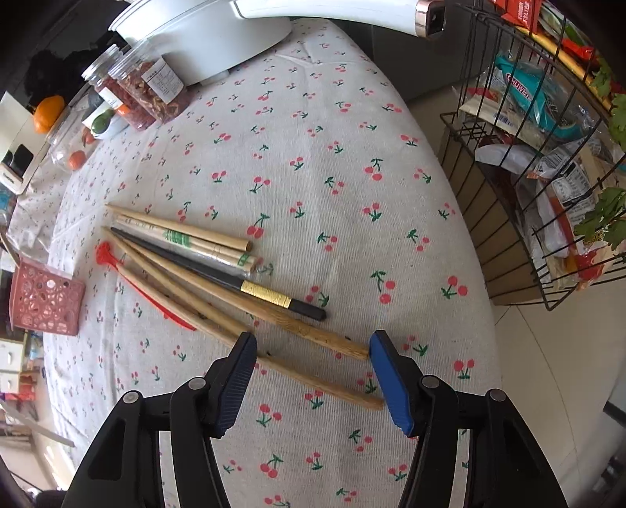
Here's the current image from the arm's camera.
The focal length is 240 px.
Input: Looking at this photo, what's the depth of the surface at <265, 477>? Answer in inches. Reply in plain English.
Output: Somewhere near 4 inches.
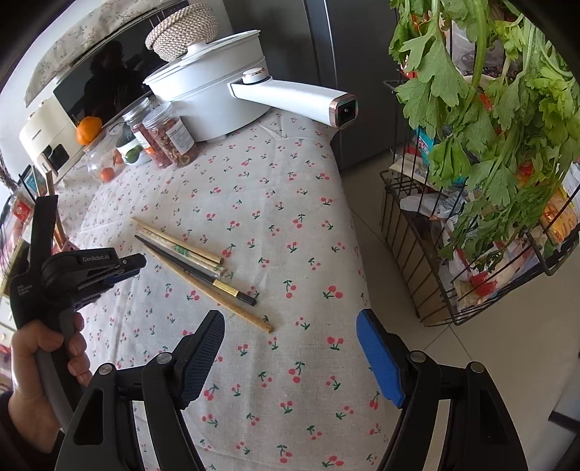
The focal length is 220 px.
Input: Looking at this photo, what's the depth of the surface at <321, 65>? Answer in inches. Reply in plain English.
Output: Somewhere near 15 inches.
